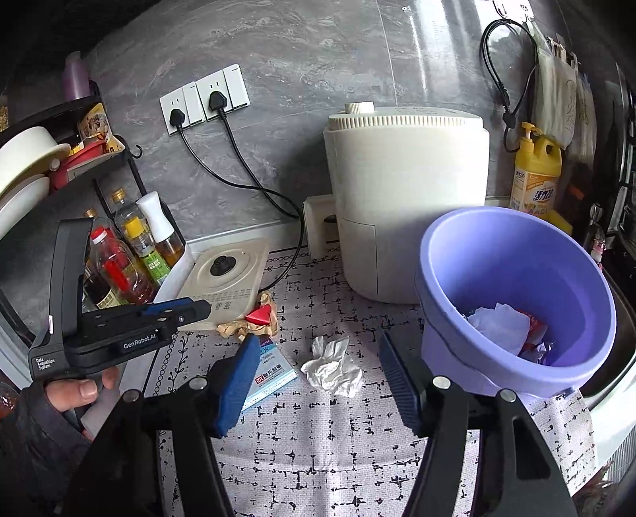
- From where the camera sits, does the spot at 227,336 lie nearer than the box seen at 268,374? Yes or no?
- No.
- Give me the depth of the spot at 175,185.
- Around 440 millimetres.
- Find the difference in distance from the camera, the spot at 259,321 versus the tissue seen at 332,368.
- Around 60 millimetres.
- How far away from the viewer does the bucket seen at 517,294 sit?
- Around 220 millimetres.
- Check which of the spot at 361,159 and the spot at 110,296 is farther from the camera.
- The spot at 110,296.
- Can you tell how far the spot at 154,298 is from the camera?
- Around 404 millimetres.
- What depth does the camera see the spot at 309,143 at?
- Around 403 millimetres.
